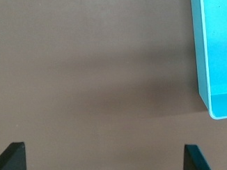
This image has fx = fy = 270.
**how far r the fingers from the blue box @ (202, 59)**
38.8 centimetres

